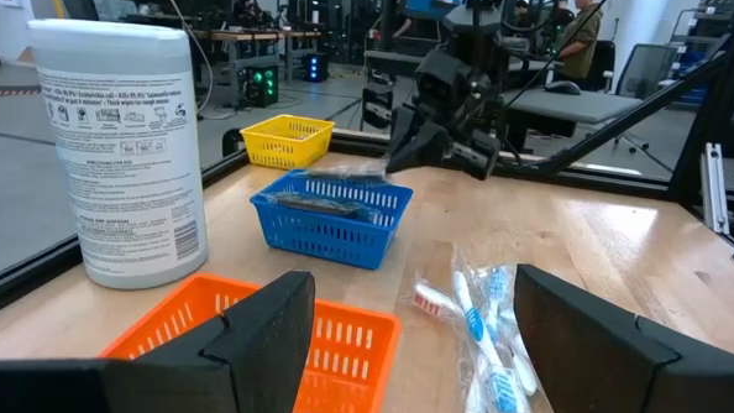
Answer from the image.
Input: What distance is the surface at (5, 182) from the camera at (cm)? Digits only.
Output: 227.1
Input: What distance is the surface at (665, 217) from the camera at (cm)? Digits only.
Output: 60.8
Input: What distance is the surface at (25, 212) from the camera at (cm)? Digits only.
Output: 197.3
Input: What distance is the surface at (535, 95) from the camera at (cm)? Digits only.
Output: 122.2
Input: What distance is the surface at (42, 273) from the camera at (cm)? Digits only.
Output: 35.8
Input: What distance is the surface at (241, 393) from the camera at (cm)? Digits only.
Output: 6.4
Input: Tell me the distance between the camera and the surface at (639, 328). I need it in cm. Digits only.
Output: 6.7
